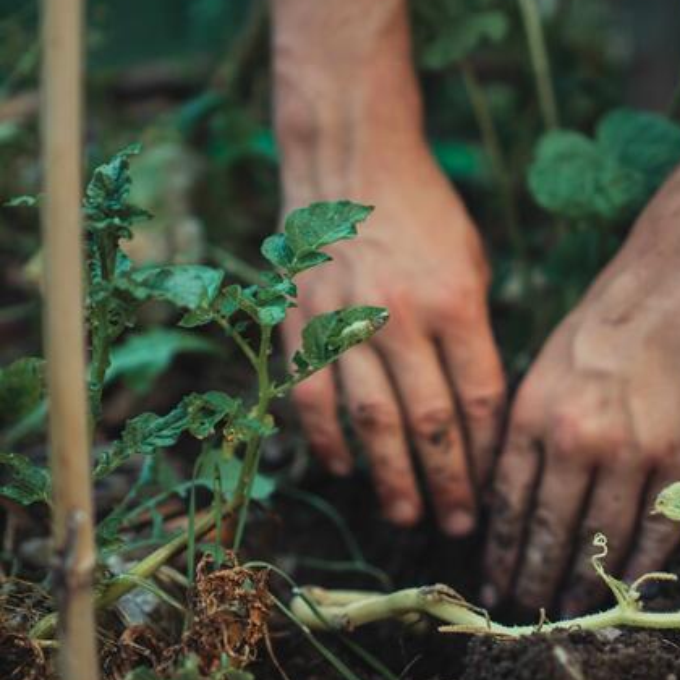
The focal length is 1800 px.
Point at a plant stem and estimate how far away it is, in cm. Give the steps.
Pixel: (258, 439)
Edge pixels: (235, 551), (269, 327)
Span in pixels = sqrt((269 - 235)^2 + (551 - 327)^2) = 227 px
True span: about 9.5 cm
Distance = focal length * true span / span in pixels = 1800 * 9.5 / 227 = 75.3 cm
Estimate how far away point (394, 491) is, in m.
0.927
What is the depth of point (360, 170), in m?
0.949
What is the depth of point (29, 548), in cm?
88.9
